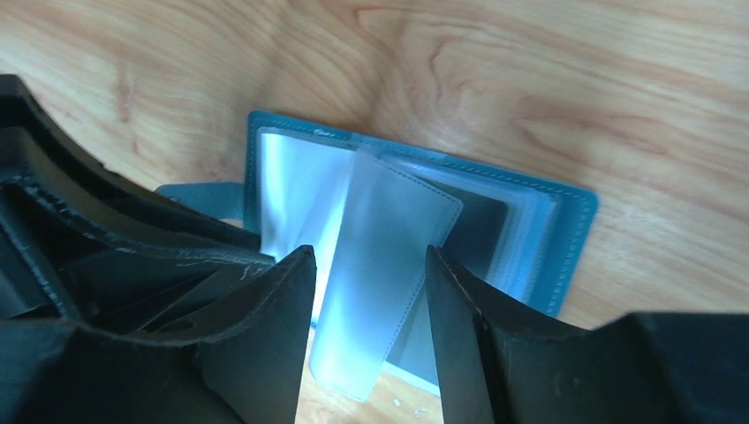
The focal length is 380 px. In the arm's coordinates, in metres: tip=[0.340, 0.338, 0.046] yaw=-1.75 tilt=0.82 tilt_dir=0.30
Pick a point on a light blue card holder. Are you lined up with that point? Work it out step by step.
Light blue card holder: at (357, 194)
Where the gripper would land, going straight down: (369, 248)
Error right in the image ~ -0.005 m
Error up in the image ~ 0.022 m
Image right, in the arm's axes = (cos(yaw), sin(yaw)) = (cos(-1.75), sin(-1.75)) = (-0.178, -0.984)
Image up, in the arm's axes = (-sin(yaw), cos(yaw)) = (0.984, -0.178)
Move = error right * image right + error up * image up = -0.005 * (-0.178, -0.984) + 0.022 * (0.984, -0.178) = (0.023, 0.001) m
New position = tip + move = (0.340, 0.338) + (0.023, 0.001) = (0.363, 0.339) m
Length of the move = sqrt(0.023**2 + 0.001**2) = 0.023 m
Lined up (within 0.02 m)? 0.023 >= 0.02, so no
